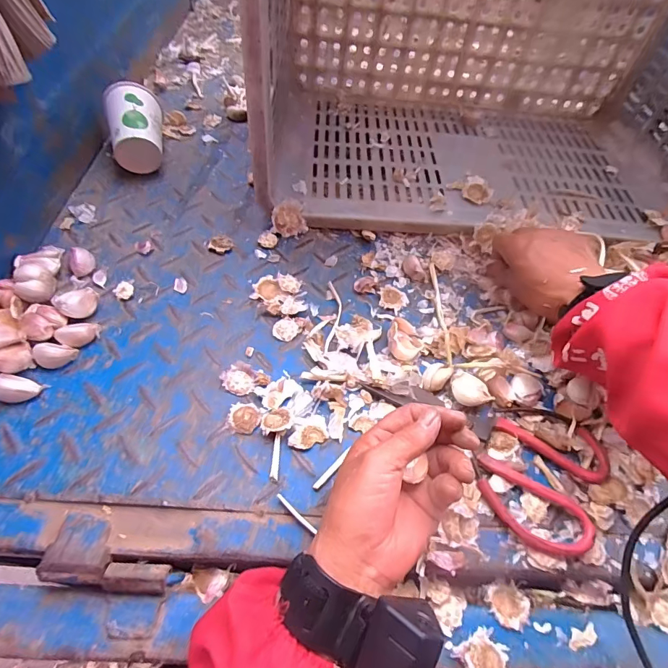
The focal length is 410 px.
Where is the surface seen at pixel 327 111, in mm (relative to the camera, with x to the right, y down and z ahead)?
(-10, -321, 594)

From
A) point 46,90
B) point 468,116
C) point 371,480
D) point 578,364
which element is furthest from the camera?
point 468,116

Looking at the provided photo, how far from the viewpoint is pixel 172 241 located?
0.448 meters

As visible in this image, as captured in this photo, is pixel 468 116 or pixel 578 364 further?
pixel 468 116

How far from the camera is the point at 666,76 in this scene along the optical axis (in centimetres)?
53.3

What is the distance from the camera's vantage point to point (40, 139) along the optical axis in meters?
0.406

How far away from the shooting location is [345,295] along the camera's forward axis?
420 mm

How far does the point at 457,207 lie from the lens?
0.480 m

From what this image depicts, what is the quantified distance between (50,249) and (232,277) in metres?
0.178

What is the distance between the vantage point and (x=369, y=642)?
21.5 centimetres

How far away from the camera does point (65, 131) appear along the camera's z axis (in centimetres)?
45.0

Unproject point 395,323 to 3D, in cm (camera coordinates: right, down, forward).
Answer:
(5.6, -1.0, 37.5)

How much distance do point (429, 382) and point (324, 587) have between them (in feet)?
0.609

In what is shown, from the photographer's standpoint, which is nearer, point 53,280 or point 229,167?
point 53,280

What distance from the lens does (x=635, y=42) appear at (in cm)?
57.0

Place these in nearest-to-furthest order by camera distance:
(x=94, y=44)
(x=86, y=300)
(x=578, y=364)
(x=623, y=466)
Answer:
(x=578, y=364) < (x=623, y=466) < (x=86, y=300) < (x=94, y=44)

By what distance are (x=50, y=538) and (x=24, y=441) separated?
78 millimetres

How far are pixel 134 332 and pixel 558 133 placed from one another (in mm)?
641

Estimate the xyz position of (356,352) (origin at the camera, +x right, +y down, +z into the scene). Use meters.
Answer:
(0.021, 0.017, 0.375)

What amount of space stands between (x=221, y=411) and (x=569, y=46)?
673 mm

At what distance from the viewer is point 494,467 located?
0.324 metres

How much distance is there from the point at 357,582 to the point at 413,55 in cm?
65.7
